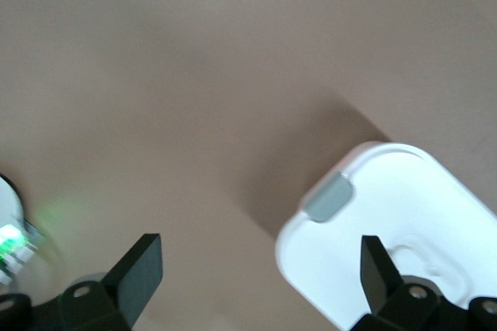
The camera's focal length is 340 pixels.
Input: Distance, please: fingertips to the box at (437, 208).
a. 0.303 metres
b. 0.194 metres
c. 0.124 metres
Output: a
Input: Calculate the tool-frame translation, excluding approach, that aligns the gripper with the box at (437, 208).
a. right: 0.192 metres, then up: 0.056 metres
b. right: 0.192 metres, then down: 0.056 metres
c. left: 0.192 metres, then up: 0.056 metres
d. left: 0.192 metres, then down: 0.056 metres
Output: b
